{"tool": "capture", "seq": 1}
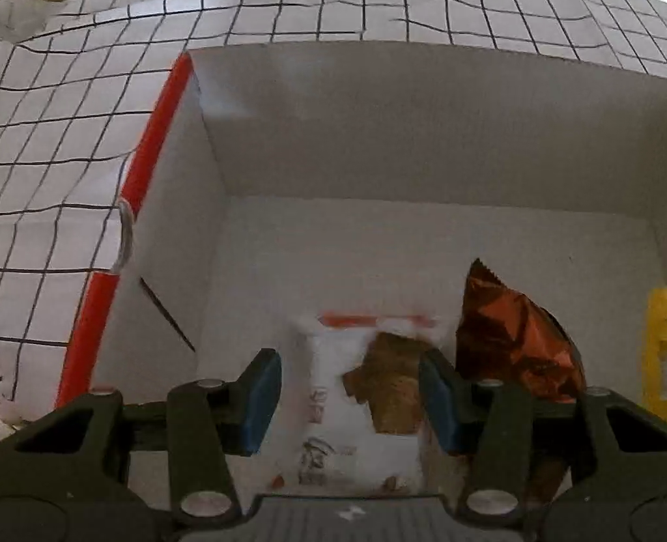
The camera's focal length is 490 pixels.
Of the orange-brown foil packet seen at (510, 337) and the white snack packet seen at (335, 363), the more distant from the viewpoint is the white snack packet.
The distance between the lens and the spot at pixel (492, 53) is 19.0 cm.
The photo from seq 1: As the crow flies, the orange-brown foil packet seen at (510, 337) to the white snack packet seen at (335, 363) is 7.7 cm.
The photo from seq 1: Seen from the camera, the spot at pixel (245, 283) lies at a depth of 25.5 cm.
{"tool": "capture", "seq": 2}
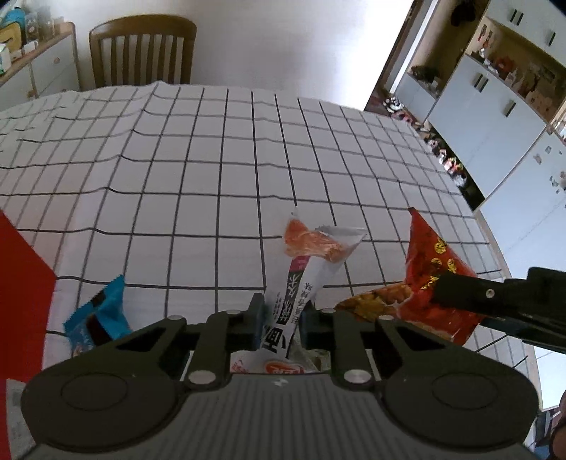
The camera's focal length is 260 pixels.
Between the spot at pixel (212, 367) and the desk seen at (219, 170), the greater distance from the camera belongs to the desk seen at (219, 170).
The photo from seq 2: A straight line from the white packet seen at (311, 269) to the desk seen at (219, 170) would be 17.1 cm long.
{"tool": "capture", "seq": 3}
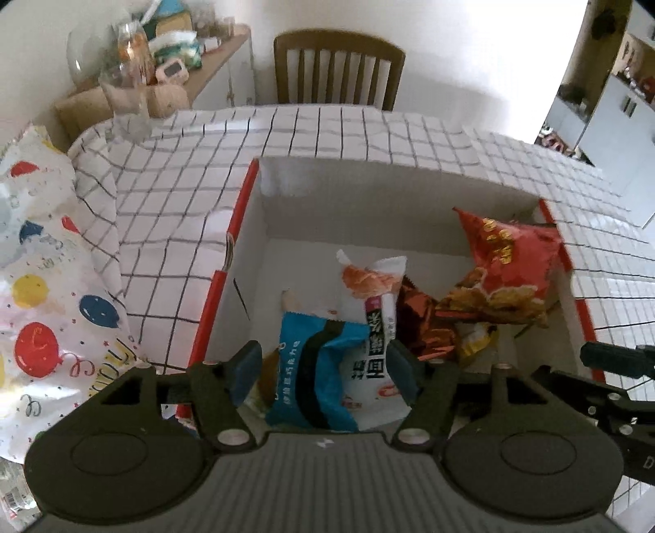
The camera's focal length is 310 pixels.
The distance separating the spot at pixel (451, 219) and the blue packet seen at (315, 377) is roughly 20.0 cm.
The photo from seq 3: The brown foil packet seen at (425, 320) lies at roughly 21.6 cm from the camera.
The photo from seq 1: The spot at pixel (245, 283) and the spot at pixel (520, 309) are 14.1 cm apart.
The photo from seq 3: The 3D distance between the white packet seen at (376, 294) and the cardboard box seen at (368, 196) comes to 10.7 cm.
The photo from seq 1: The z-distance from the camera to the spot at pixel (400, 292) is 25.0 cm.
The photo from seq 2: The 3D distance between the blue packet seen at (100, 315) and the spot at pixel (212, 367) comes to 11.2 cm.
